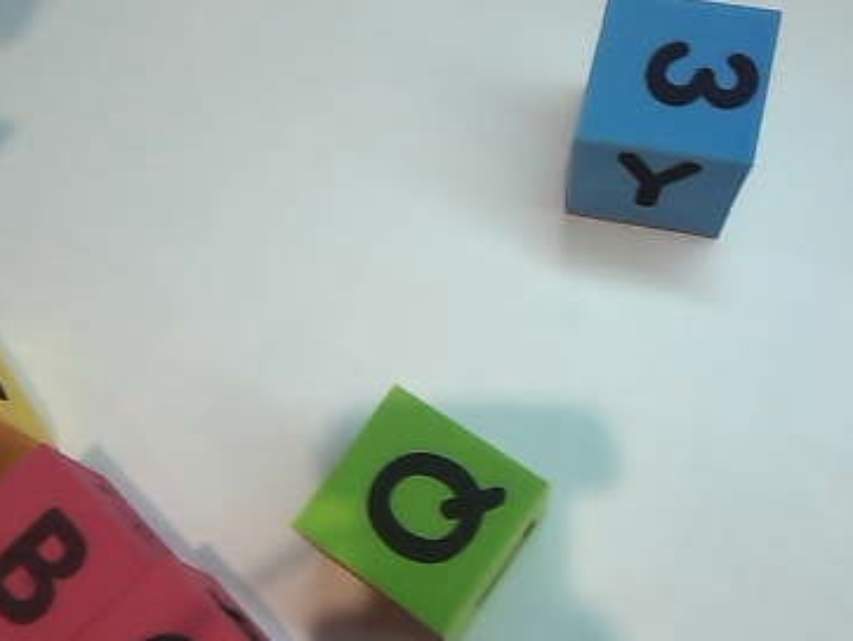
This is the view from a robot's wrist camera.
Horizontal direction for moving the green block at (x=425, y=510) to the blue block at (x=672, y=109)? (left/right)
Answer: right
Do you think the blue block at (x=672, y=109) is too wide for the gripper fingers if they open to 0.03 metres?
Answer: yes
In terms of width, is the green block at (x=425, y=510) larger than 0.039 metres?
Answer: yes
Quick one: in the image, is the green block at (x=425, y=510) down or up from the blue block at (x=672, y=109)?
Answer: down
